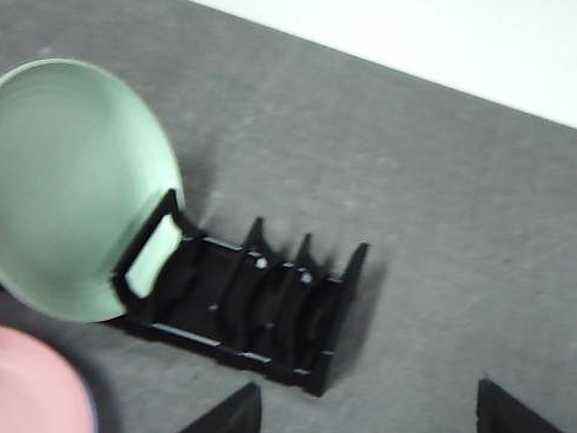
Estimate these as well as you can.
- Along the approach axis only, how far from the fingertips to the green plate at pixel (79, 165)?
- 33.2 cm
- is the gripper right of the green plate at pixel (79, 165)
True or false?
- True
